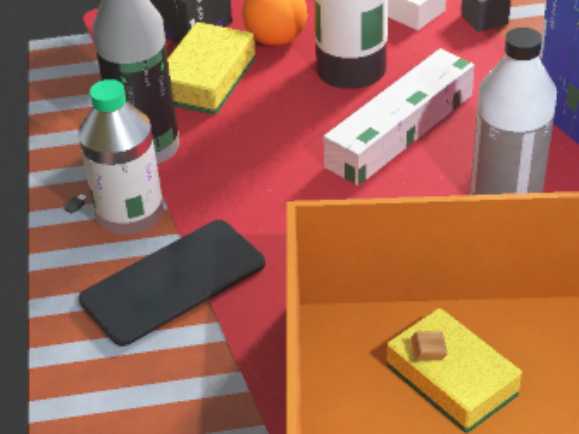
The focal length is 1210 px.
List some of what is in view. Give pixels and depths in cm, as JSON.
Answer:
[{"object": "bottle", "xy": [136, 52], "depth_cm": 111.8}]

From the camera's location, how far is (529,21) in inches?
53.73

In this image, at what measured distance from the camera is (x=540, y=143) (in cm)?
106.9

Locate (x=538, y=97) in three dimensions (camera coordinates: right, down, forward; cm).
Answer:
(21.2, -10.2, 103.9)

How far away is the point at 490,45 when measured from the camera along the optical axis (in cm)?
133.3

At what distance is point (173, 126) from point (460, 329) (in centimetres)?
38.1

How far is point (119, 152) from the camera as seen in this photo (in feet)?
3.52

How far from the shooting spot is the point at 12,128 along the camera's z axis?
2.53m

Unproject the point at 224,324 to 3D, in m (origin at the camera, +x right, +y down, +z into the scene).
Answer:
(-0.056, 0.094, 1.048)

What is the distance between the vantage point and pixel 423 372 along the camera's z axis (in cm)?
95.8

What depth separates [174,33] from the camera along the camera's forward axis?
1.35 metres

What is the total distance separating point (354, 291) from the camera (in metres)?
1.05

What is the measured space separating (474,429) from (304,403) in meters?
0.14
